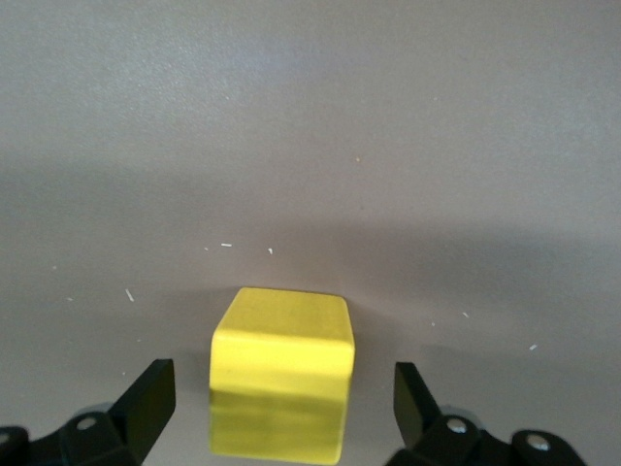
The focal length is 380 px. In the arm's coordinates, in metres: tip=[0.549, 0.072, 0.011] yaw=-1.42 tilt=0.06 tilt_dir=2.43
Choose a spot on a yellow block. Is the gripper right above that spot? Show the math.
Yellow block: pixel (281, 369)
Spot straight below the gripper: (288, 371)
Offset right in the picture ≈ 0.001 m
Offset up in the picture ≈ 0.018 m
Picture right, in the arm's axes = (cos(yaw), sin(yaw)) = (cos(-1.42), sin(-1.42)) = (0.150, -0.989)
Picture up, in the arm's axes = (-sin(yaw), cos(yaw)) = (0.989, 0.150)
Move = offset right × picture right + offset up × picture up = 0.001 × (0.150, -0.989) + 0.018 × (0.989, 0.150) = (0.018, 0.002) m
New position = tip + move = (0.549, 0.072) + (0.018, 0.002) = (0.567, 0.074) m
Length of the move = √(0.018² + 0.002²) = 0.018 m
Lined up (within 0.02 m)? 0.018 < 0.02, so yes
